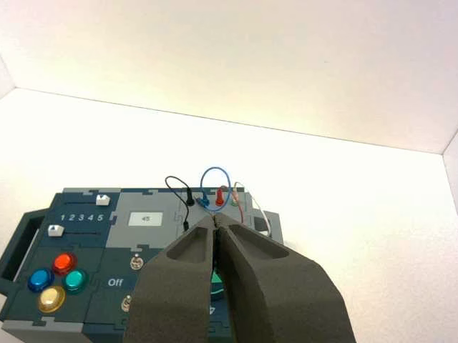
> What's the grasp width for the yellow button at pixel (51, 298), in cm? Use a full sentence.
The estimated width of the yellow button at pixel (51, 298) is 3.0 cm.
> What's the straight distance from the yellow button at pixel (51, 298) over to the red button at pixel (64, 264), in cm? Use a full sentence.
From the yellow button at pixel (51, 298) to the red button at pixel (64, 264) it is 4.5 cm.
